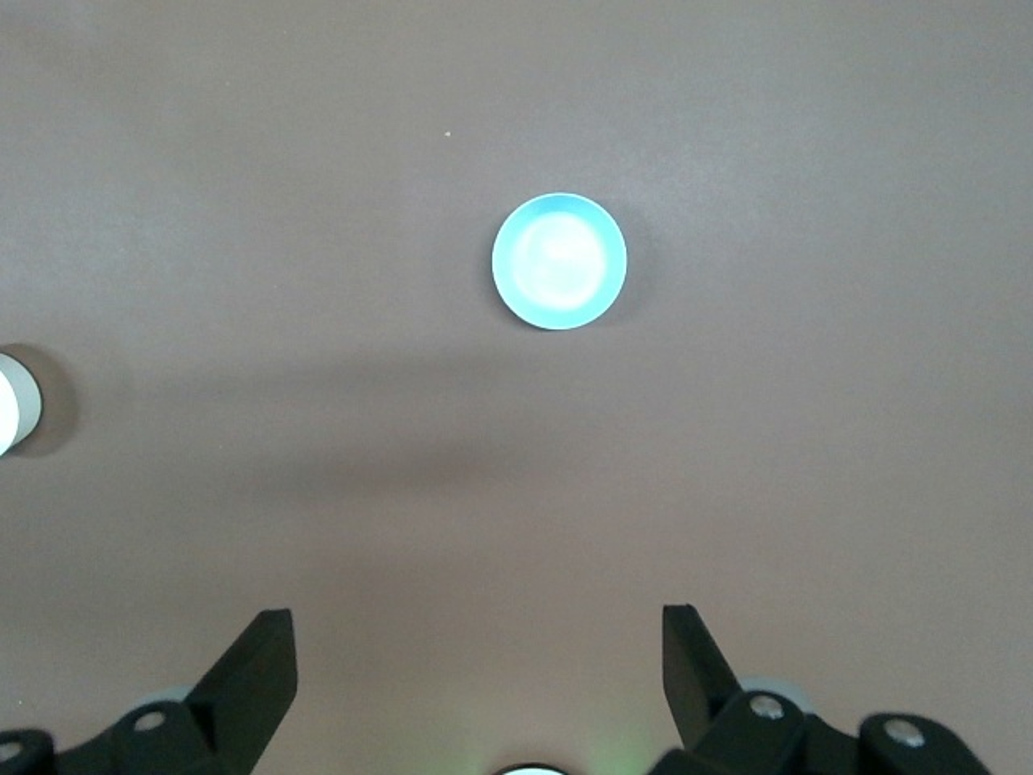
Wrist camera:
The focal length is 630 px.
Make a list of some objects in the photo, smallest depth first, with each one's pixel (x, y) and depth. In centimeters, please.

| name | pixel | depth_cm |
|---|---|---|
| white cup | [20, 394] | 59.1 |
| light blue bowl | [559, 262] | 59.3 |

